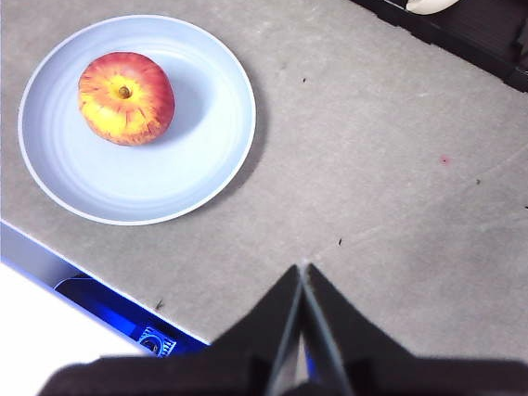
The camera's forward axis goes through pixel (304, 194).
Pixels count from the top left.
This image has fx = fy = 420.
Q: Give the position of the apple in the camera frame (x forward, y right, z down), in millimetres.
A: 310, -131, -71
